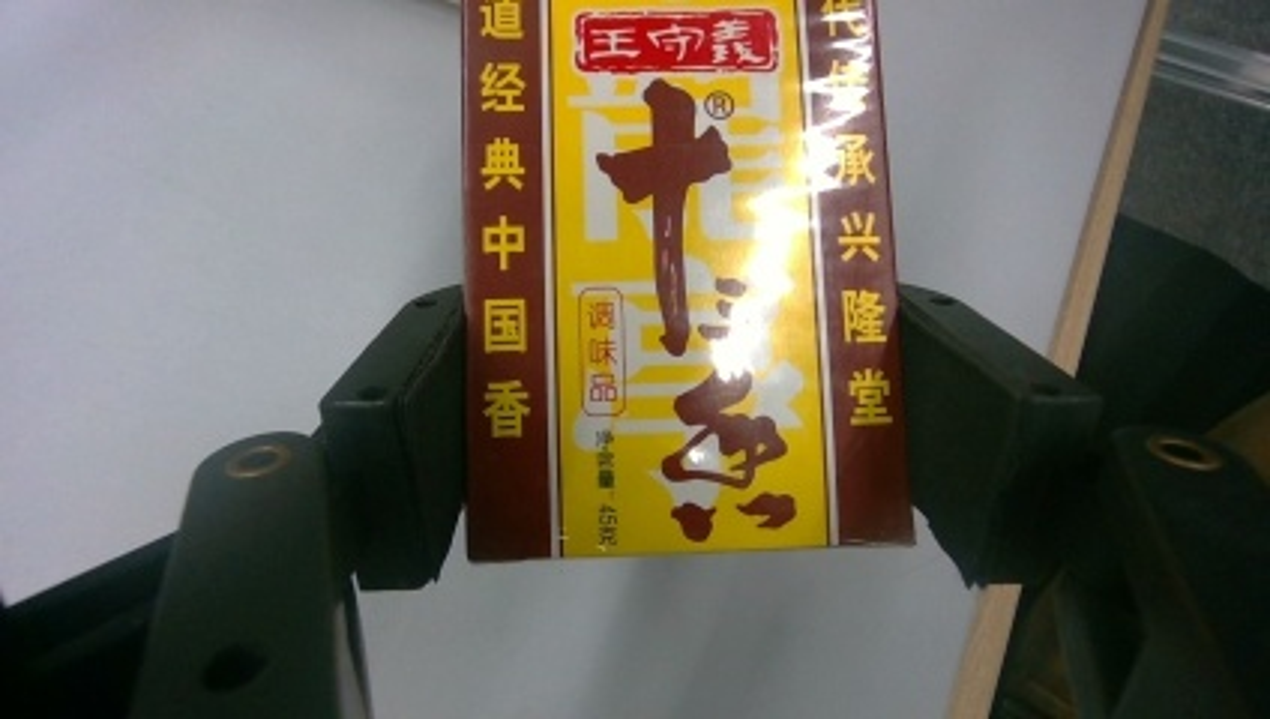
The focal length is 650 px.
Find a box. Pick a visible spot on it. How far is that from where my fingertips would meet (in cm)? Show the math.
Where the fingertips would meet: pixel (663, 331), depth: about 10.8 cm
Box: pixel (684, 393), depth: about 7.7 cm
Ahead = object depth - fingertip depth = 7.7 - 10.8 = -3.1 cm
Right of the fingertips: about 0.1 cm
Down from the fingertips: about 0.9 cm
Distance = sqrt(ahead^2 + right^2 + down^2) = sqrt((-3.1)^2 + 0.1^2 + 0.9^2) = 3.2 cm
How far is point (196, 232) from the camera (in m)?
0.19
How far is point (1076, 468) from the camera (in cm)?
6.2
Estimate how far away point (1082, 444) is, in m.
0.06
